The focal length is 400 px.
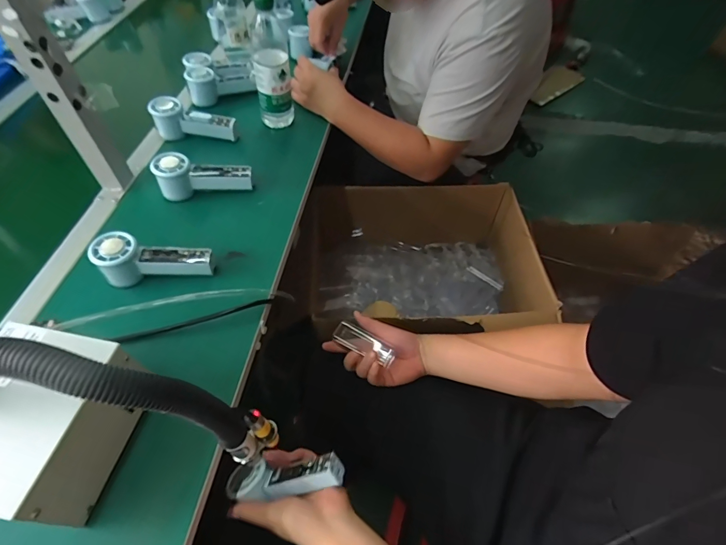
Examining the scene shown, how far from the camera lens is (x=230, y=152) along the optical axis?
2.627ft

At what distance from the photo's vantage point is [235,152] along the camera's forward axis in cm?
80.3

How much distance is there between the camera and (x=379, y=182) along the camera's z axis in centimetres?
100.0

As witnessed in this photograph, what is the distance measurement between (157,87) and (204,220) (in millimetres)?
936

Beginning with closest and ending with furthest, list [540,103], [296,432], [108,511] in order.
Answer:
[108,511] → [296,432] → [540,103]

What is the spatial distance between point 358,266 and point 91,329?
0.661 m

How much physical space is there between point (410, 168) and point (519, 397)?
19.92 inches

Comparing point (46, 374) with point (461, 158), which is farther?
point (461, 158)

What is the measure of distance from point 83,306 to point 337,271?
1.921ft

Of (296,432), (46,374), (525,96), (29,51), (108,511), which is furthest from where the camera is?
(525,96)

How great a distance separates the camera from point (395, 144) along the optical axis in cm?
82.2

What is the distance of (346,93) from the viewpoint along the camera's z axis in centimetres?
78.4

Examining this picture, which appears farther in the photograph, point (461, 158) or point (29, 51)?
point (461, 158)

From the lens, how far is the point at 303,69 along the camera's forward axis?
2.688ft

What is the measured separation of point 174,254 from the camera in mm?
561

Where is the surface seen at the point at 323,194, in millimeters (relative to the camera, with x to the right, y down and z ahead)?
(-94, -185, 948)

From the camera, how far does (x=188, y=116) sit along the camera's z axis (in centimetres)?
75.0

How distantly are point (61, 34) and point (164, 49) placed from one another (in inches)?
15.94

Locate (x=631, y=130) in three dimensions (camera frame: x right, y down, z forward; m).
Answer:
(1.544, -0.814, 2.293)

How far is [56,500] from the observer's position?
1.266 feet

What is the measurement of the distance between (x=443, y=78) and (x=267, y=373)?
66.2 centimetres

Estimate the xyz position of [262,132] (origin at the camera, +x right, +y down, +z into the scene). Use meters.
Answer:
(-0.209, -0.289, 0.826)
